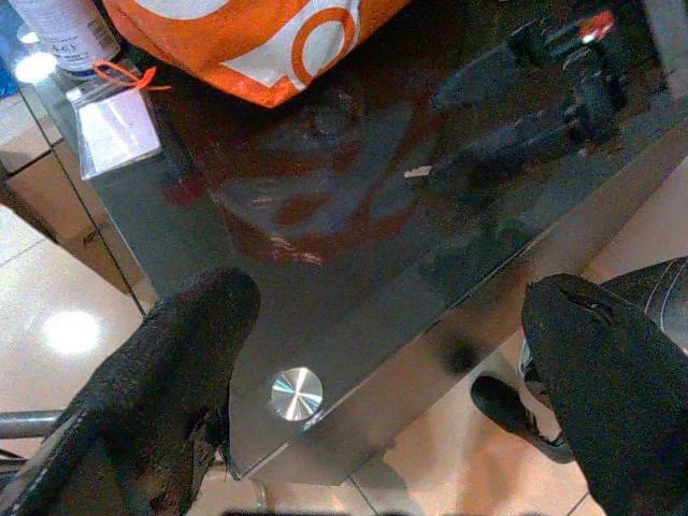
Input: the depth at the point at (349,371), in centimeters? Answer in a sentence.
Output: The z-distance from the camera to the point at (349,371) is 22.5 centimeters.
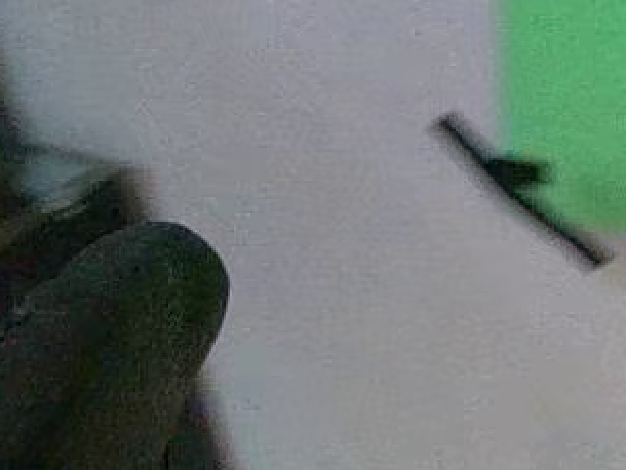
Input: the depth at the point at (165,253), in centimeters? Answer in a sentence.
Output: The z-distance from the camera to the point at (165,253) is 9.2 centimeters.
